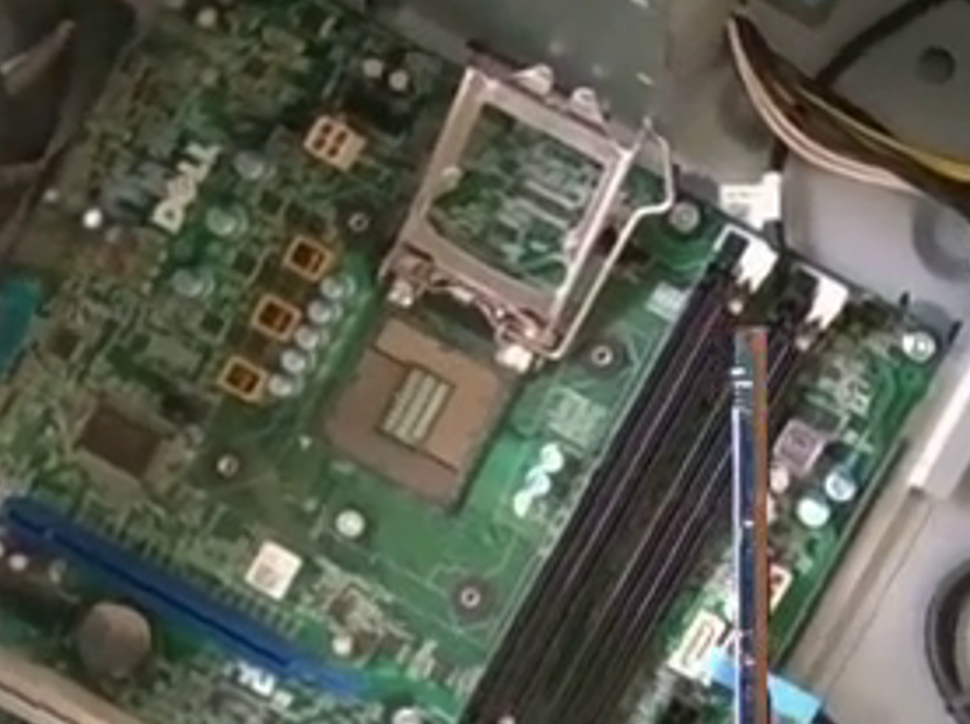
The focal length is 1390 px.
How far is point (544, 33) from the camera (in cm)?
31.4
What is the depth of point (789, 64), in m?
0.365
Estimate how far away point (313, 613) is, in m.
0.379
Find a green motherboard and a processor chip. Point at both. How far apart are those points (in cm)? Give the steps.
Green motherboard: pixel (201, 375), depth ≈ 37.6 cm
Processor chip: pixel (418, 410), depth ≈ 37.5 cm
Gap in the image plane ≈ 6.0 cm
Depth gap = 37.6 − 37.5 = 0.1 cm
Distance = √(gap in the image plane² + depth gap²) = √(6.0² + 0.1²) = 6.0 cm
